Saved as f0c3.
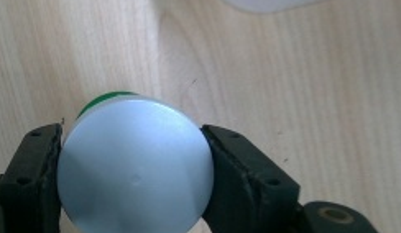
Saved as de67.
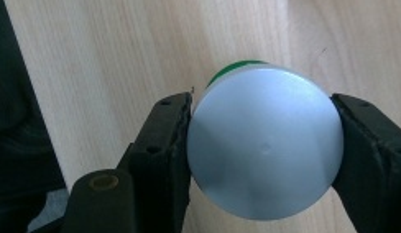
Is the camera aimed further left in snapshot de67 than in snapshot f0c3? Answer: yes
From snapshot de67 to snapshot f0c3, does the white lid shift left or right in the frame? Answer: left
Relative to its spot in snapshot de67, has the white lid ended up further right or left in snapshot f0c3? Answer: left
